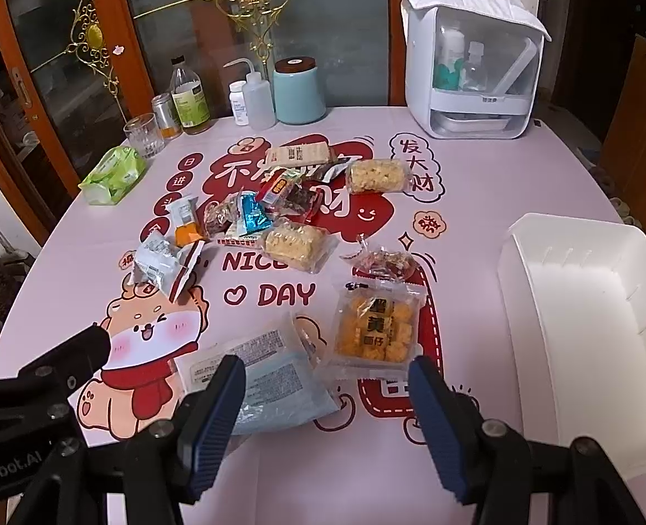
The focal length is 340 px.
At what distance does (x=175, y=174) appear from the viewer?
2.056 ft

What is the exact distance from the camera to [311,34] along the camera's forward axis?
65.1 centimetres

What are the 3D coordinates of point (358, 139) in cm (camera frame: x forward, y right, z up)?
(64.2, 7.0, 24.5)

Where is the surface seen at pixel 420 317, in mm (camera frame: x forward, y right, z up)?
(381, 113, -64)

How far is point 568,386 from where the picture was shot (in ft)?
0.98

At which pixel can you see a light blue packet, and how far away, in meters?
(270, 380), 0.317 meters

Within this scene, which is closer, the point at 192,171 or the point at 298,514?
the point at 298,514

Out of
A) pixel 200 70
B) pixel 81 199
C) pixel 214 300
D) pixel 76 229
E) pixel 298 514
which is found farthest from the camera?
pixel 200 70

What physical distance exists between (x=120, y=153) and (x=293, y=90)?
0.39m

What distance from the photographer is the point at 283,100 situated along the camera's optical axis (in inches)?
25.99

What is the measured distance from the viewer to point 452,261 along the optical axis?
42.9 centimetres

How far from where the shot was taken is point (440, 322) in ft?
1.23

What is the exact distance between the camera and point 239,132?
70.9cm

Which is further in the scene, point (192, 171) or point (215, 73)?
point (215, 73)

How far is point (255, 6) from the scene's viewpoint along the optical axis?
1.913 feet

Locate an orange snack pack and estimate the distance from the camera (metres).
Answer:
[375, 327], 0.335 metres

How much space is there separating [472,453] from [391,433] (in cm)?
26.0

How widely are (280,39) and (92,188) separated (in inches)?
20.75

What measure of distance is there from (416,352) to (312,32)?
0.70 meters

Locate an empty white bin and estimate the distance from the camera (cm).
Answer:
(597, 330), 33.4 cm
